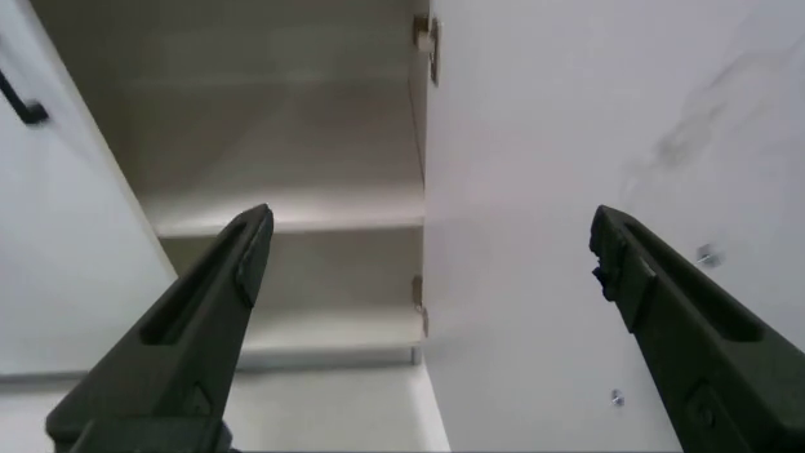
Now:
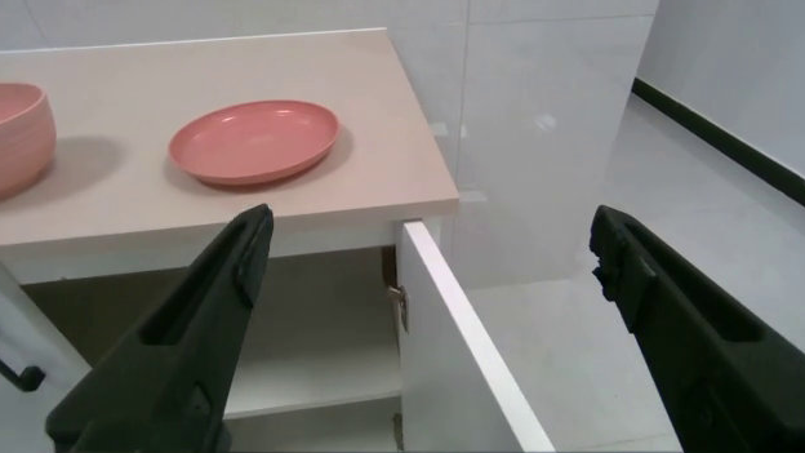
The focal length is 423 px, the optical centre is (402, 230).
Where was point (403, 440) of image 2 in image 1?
[422, 291]
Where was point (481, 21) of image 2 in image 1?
out of view
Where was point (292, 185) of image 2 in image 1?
out of view
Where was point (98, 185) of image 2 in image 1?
out of view
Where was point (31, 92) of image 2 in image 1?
out of view
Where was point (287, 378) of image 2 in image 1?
[304, 198]
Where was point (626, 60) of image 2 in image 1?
out of view
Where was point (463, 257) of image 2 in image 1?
hidden
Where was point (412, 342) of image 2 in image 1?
[441, 85]
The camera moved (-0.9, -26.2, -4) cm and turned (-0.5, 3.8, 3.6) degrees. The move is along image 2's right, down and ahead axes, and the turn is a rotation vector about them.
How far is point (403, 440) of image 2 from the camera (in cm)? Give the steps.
Match in image 1: (422, 291)
Lens distortion: small
Corrected for the turn = (422, 291) rotated by (0.5, -3.8, -3.6) degrees = (398, 287)
Parallax in y = 287 − 440 = -153 px
Pixels from centre = 287 − 230 = 57 px
Depth = (focal length × move down − pixels from centre × move ahead) ÷ parallax = (423 × (-26.2) − 57 × (-4)) ÷ (-153) = (-11082.6 − (-228)) ÷ (-153) = -10854.6 ÷ (-153) = 70.9 cm
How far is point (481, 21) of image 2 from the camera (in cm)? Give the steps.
Match in image 1: out of view, so can't triangulate
Depth by eye ≈ 84.5 cm
